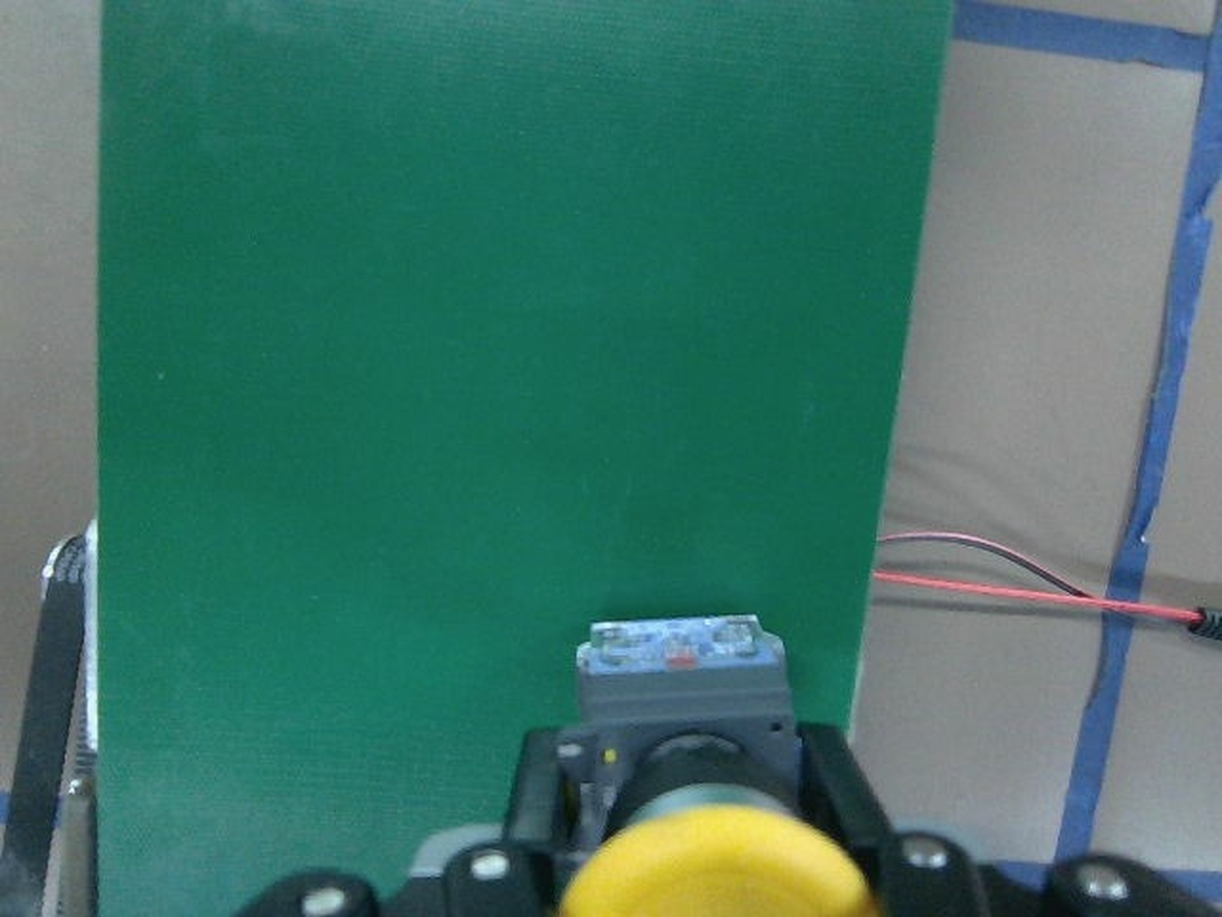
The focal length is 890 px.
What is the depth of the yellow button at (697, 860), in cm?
11.6
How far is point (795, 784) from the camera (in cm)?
14.5
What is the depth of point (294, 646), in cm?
17.5
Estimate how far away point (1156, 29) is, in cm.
23.0
